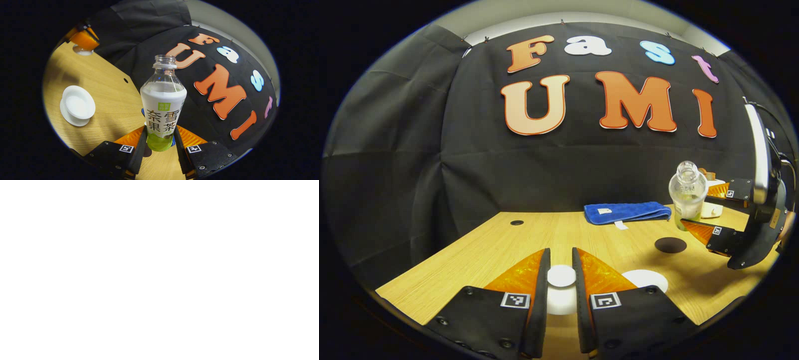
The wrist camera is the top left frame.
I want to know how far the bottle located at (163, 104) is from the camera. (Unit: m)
0.078 meters.
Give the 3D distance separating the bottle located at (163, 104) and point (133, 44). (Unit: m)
0.912 meters.
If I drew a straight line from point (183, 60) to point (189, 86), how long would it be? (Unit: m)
0.256 meters.
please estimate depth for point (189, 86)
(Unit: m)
0.507 meters.
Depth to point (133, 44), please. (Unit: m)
0.696 meters.
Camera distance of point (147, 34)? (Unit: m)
0.685 meters.
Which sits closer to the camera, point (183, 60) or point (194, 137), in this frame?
Point (194, 137).
